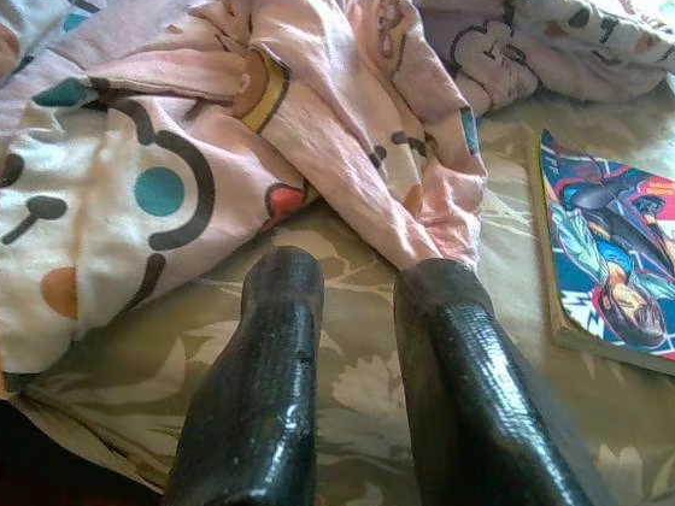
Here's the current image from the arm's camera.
Tell me the distance from the camera to the point at 315,289. (Unit: centimetres)
Around 8.8 centimeters.

What's the camera's distance to the point at 406,140 in centimetres?
Around 33.2 centimeters.

Could you estimate how far the point at 491,351 is from the camera in centimetres?
Around 6.4 centimeters.

Estimate the real-world distance between the point at 639,369 and the point at 406,140. (Unit: centimetres)
Around 20.8 centimeters.

How long would a straight line from the point at 423,83 to the point at 491,351 be in centimetres?
Around 30.7 centimeters.

Distance of the point at 639,369 from camera < 70 centimeters?
Yes.

